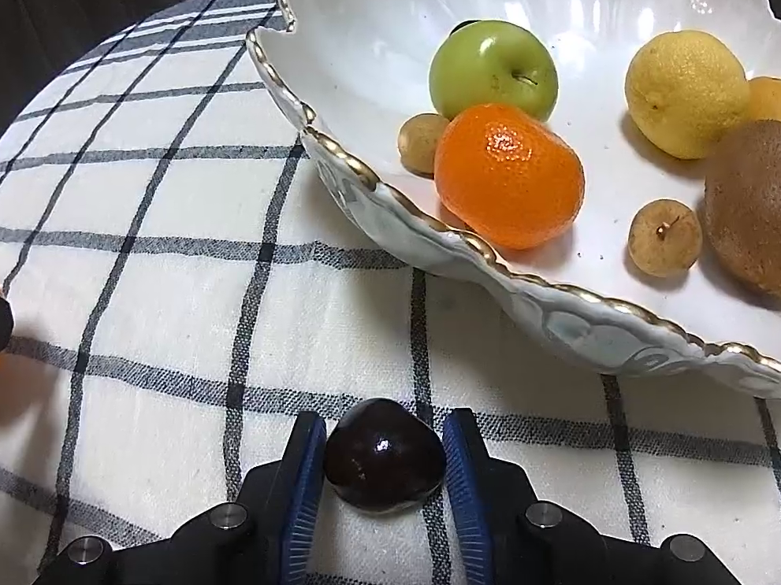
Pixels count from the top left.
- With x increasing toward the image's left edge, which of the kiwi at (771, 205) or the dark round fruit at (382, 460) has the smaller x?
= the kiwi
- For an observer opposite the camera and looking at it, does the mandarin at (504, 172) appear to the left of the kiwi?
= no
- Suppose the mandarin at (504, 172) and the dark round fruit at (382, 460) trade spots. Would the mandarin at (504, 172) then be the one farther left in the image?
= yes
